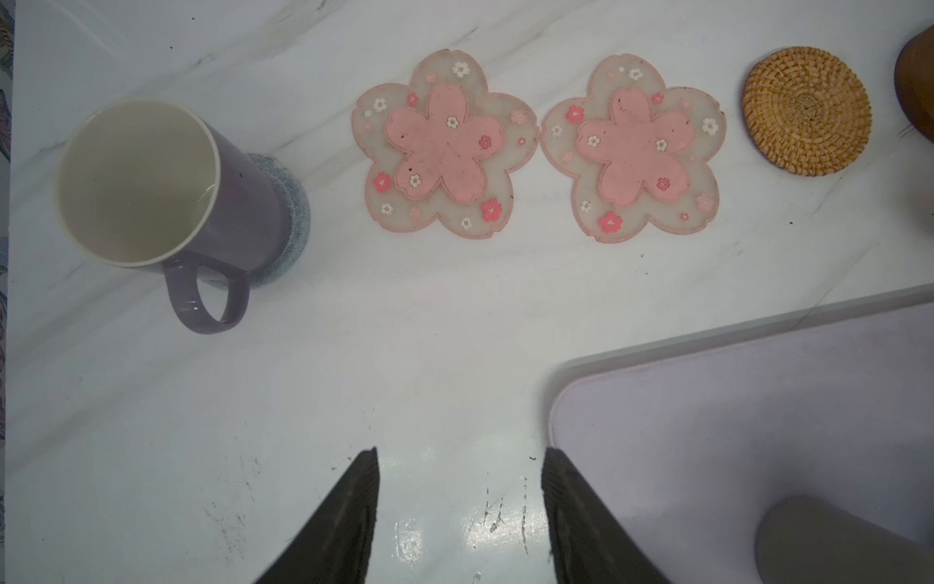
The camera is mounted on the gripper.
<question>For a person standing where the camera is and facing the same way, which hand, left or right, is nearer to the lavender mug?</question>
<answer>left</answer>
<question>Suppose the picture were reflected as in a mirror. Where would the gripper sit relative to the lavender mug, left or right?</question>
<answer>left</answer>
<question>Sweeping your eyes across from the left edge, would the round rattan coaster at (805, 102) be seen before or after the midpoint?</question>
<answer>after</answer>
